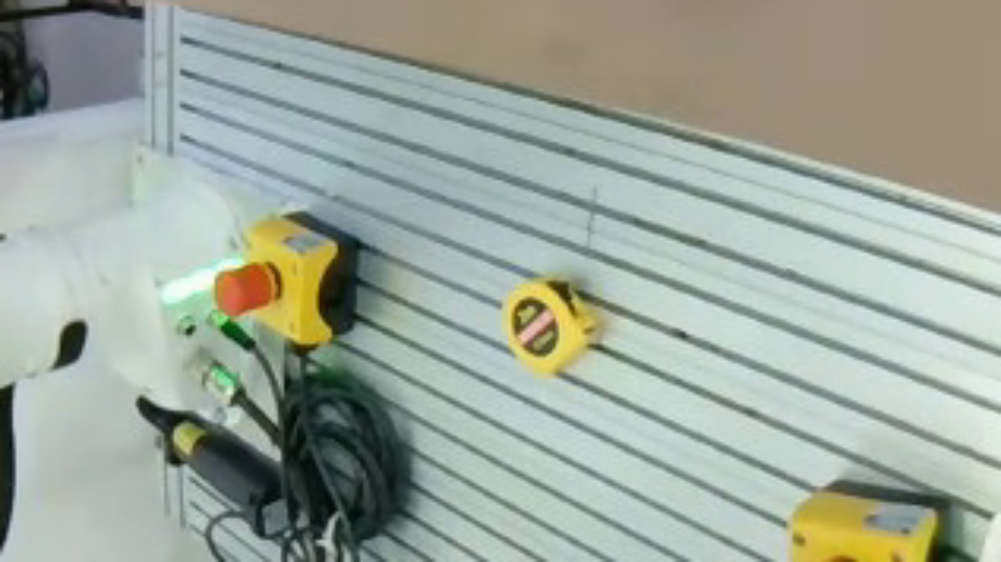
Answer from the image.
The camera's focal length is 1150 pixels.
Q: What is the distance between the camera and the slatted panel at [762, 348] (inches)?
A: about 25.8 in
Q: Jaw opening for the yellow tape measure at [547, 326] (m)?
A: about 0.061 m
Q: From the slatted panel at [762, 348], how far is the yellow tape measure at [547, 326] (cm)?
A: about 14.8 cm
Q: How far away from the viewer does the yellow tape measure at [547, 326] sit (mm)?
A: about 737 mm
